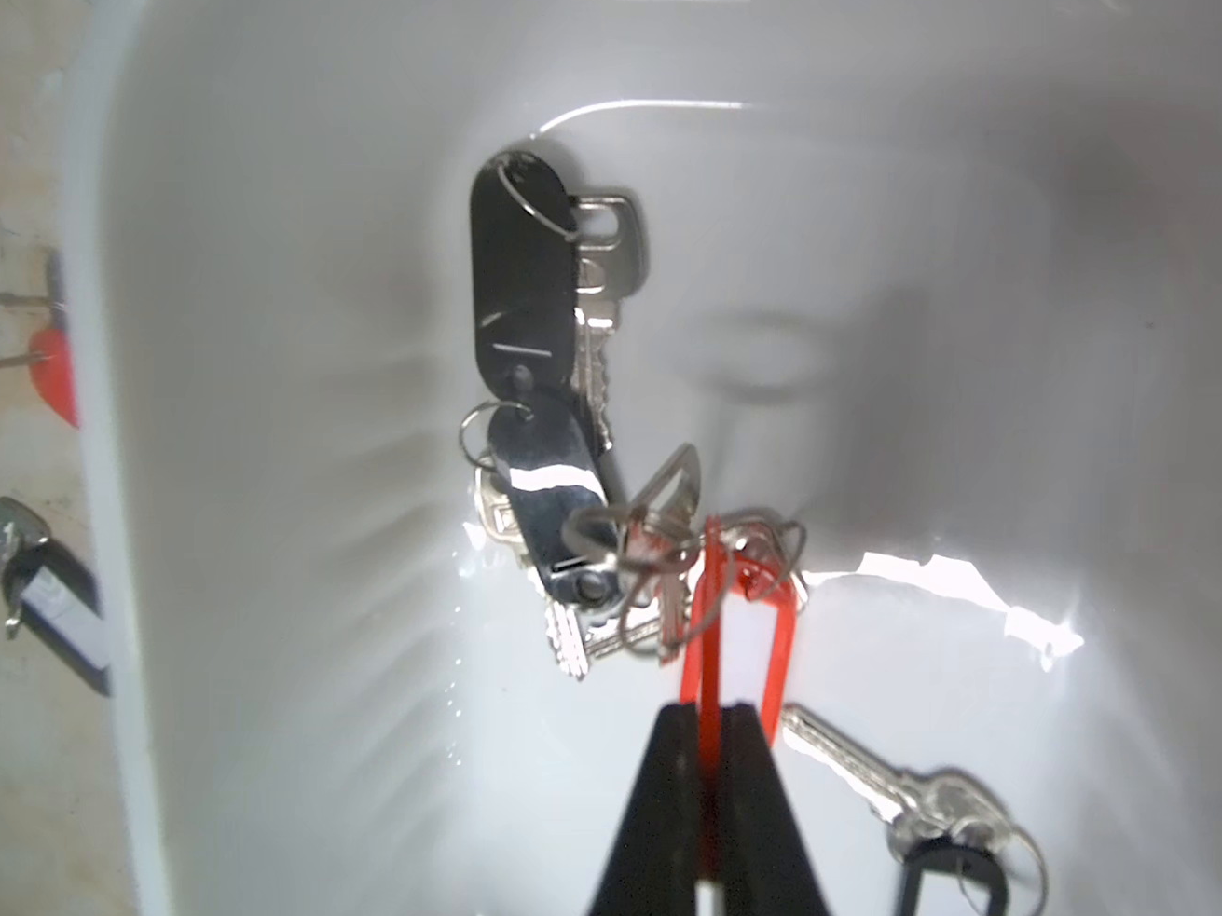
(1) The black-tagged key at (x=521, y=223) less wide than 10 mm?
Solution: No.
